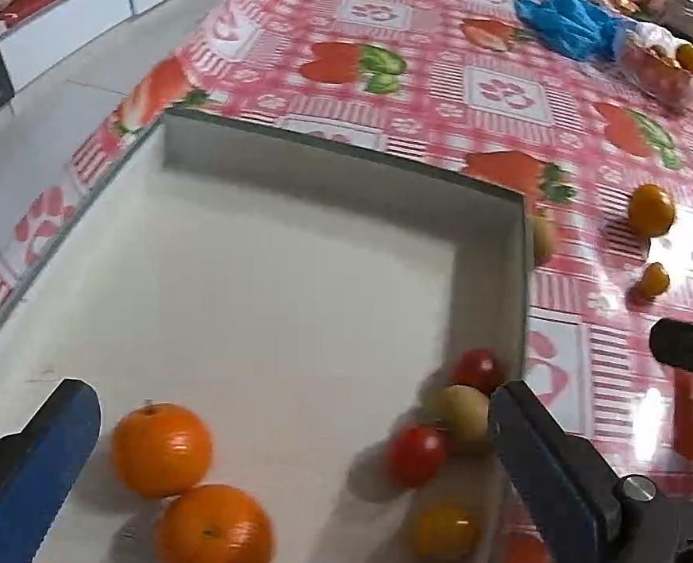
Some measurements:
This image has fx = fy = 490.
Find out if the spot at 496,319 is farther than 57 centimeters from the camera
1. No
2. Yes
1. No
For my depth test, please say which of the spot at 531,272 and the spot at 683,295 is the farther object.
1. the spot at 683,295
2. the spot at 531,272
1. the spot at 683,295
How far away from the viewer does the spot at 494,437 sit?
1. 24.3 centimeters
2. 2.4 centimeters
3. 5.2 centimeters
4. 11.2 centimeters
4. 11.2 centimeters
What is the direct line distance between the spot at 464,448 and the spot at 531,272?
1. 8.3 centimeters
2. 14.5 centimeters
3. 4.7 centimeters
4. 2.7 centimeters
1. 8.3 centimeters
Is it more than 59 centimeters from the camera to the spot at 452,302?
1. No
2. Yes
1. No
